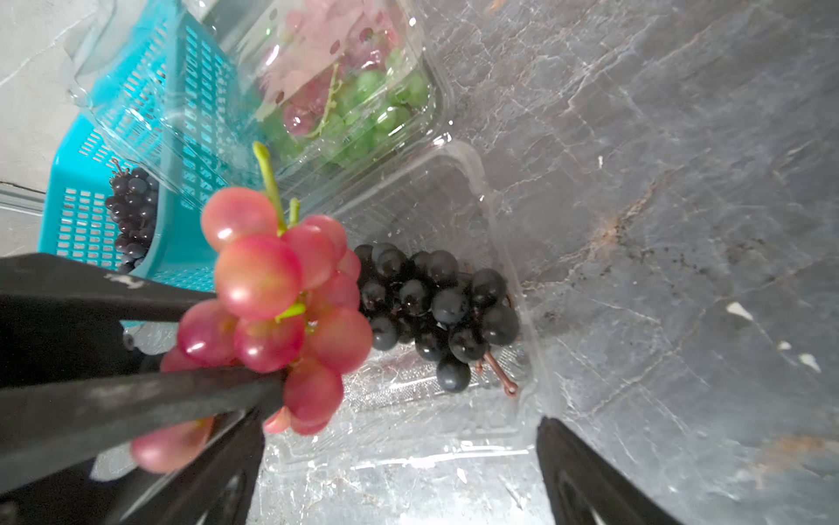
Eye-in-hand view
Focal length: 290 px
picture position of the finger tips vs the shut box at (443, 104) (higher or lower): lower
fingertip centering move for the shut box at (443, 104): right by 3 centimeters; up by 9 centimeters
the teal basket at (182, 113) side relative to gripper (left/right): left
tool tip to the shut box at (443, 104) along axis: 18 centimeters
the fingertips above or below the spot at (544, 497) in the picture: above
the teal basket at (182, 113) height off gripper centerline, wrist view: up by 8 centimeters
